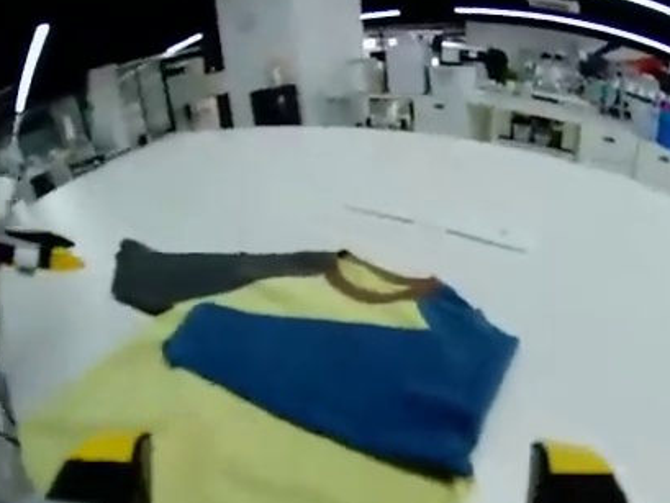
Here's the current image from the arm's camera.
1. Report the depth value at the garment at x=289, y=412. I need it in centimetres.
24.4 cm
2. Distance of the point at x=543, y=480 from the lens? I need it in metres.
0.069 m
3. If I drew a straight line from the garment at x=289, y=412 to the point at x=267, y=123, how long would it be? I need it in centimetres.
276.9 cm
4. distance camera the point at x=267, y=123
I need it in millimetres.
2691 mm
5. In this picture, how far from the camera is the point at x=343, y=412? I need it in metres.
0.241 m
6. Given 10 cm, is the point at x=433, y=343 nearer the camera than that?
no
